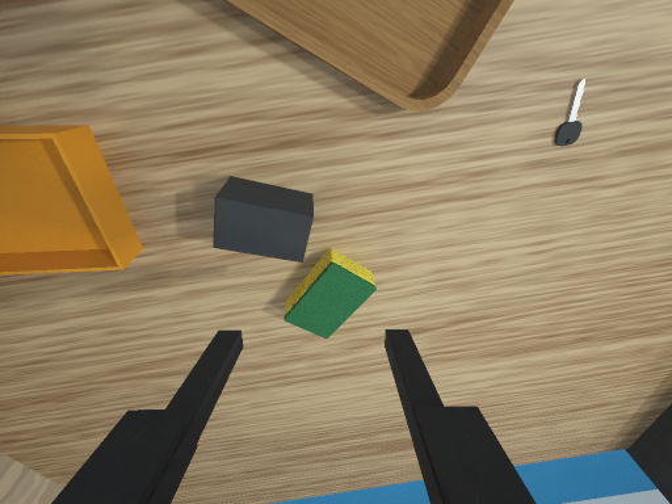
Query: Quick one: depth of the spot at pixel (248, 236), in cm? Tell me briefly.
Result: The camera is separated from the spot at pixel (248, 236) by 23.2 cm.
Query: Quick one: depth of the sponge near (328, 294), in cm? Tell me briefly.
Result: The camera is separated from the sponge near (328, 294) by 30.1 cm.
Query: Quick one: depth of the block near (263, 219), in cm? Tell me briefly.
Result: The camera is separated from the block near (263, 219) by 22.5 cm.
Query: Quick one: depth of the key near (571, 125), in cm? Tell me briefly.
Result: The camera is separated from the key near (571, 125) by 25.4 cm.
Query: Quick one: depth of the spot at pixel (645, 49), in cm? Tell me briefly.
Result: The camera is separated from the spot at pixel (645, 49) by 22.9 cm.
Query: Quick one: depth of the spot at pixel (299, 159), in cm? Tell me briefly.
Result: The camera is separated from the spot at pixel (299, 159) by 25.4 cm.
